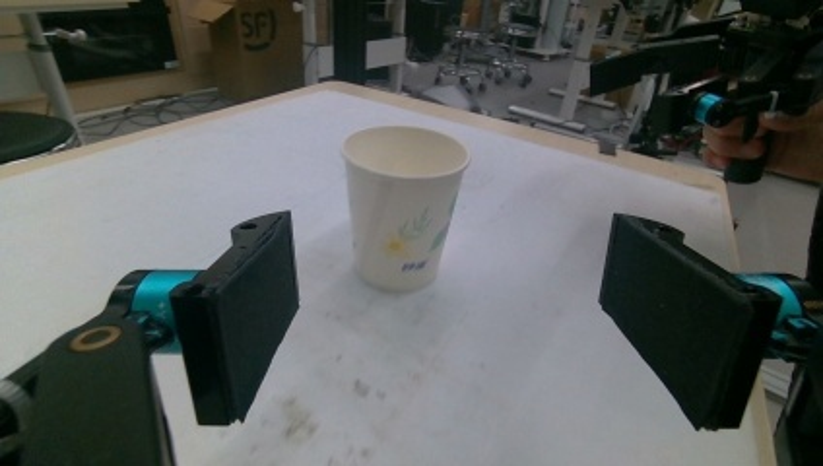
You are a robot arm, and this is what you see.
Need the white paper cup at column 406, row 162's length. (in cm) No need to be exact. Around 10 centimeters
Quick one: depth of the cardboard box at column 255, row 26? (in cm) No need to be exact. Around 225 centimeters
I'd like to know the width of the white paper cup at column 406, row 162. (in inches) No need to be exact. Around 2 inches
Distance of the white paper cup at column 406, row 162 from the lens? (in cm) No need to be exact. Around 26 centimeters
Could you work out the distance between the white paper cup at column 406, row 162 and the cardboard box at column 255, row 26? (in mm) Around 2402 millimeters
